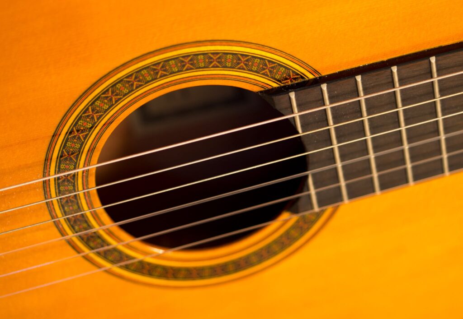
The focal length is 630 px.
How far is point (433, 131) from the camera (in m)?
0.239
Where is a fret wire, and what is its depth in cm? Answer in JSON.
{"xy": [300, 131], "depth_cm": 23.4}
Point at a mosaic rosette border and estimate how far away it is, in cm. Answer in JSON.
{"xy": [106, 107], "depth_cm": 23.3}
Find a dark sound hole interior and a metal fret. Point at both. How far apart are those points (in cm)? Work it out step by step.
Dark sound hole interior: at (189, 126), depth: about 28.7 cm
Metal fret: at (335, 145), depth: about 23.7 cm
Gap across the image: about 5.9 cm
Depth gap = 28.7 - 23.7 = 5.0 cm
Straight-line distance = sqrt(gap across the image^2 + depth gap^2) = sqrt(5.9^2 + 5.0^2) = 7.7 cm
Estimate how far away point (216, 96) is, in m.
0.284
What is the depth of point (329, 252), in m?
0.252
